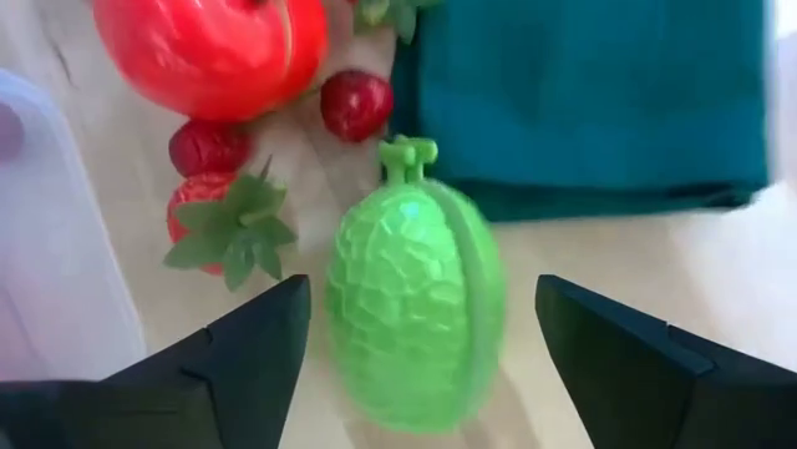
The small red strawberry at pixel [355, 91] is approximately 22 mm in width.
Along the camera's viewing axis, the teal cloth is 130 mm out.
